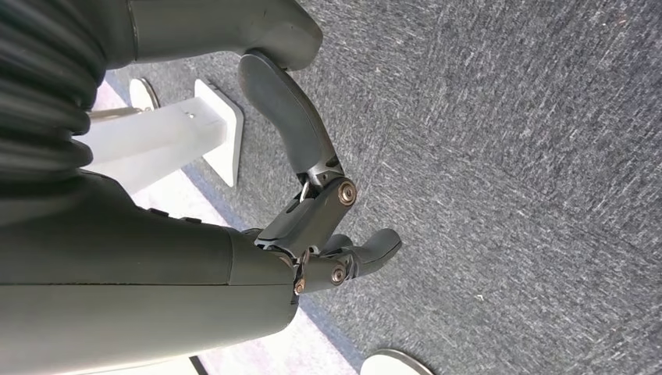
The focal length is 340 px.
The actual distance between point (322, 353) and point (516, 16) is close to 1.333 m.
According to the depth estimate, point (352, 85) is 0.847 m from the camera.
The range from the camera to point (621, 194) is 0.534 m.
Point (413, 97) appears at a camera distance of 0.739 m.
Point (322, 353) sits 1.402 m from the camera.
